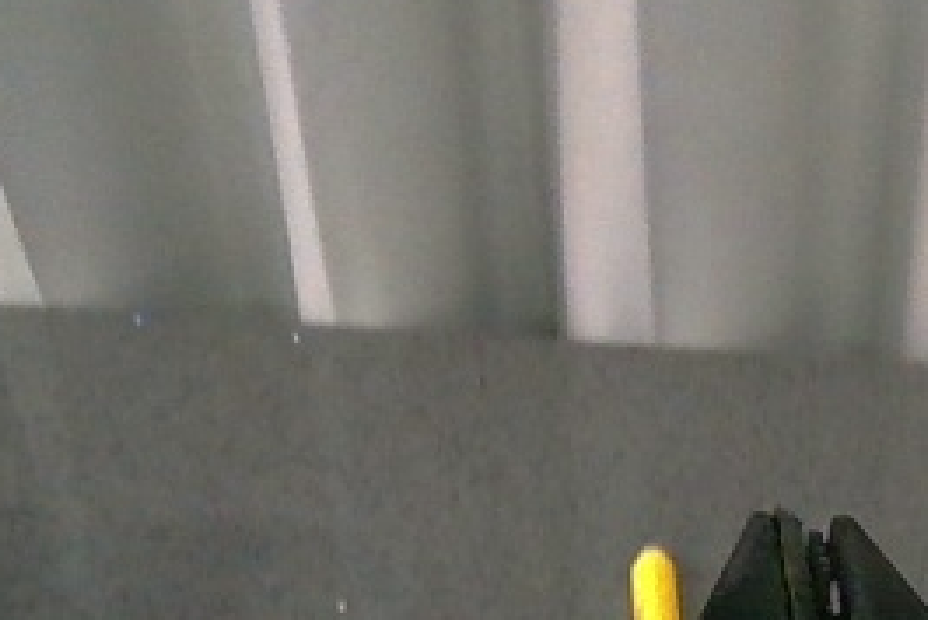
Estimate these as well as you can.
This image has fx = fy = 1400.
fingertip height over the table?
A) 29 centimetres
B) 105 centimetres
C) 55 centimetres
A

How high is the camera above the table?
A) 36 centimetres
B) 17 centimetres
A

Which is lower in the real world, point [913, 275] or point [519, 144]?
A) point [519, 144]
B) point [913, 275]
B

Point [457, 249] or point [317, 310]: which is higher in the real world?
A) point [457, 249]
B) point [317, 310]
A

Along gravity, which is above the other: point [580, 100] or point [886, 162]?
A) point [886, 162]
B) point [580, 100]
B

